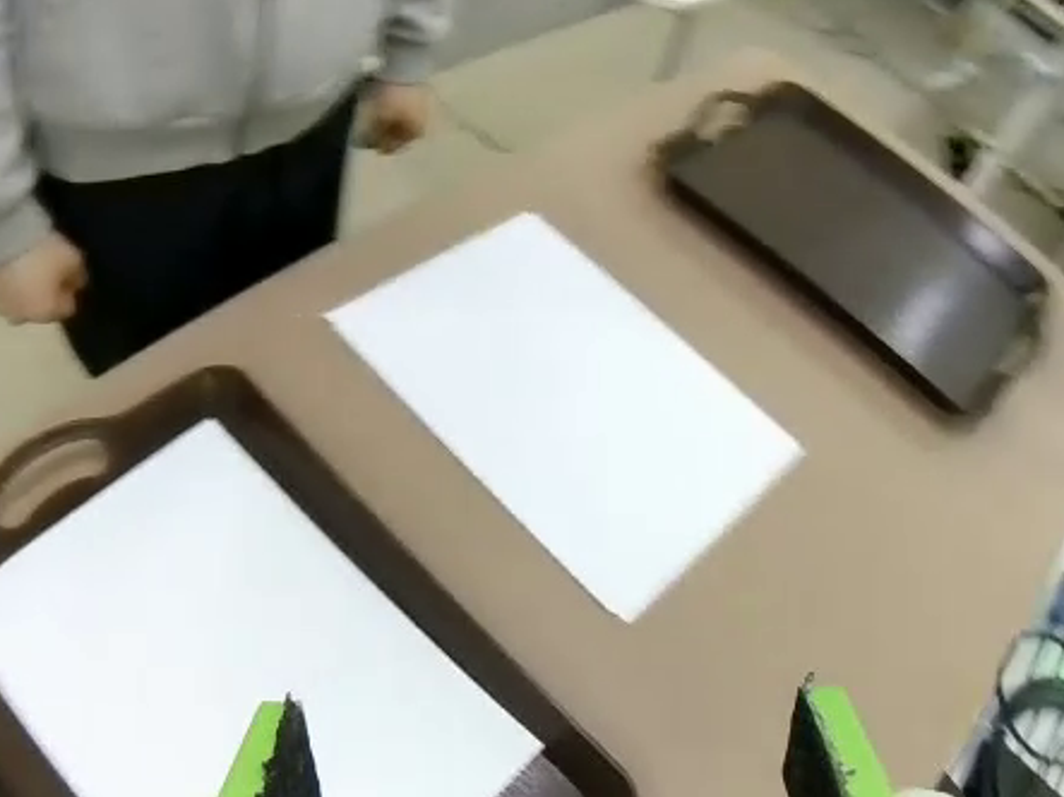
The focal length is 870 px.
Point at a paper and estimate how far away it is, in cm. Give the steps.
Pixel: (618, 447)
Edge pixels: (434, 259), (715, 539)
Size in the image = √((715 - 434)² + (539 - 259)²) = 397 px
Actual size ≈ 30.2 cm
Distance = focal length · actual size / size in the image = 870 · 30.2 / 397 = 66.2 cm
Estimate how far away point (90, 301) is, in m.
0.786
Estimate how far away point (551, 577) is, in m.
0.541
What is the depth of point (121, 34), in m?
0.522
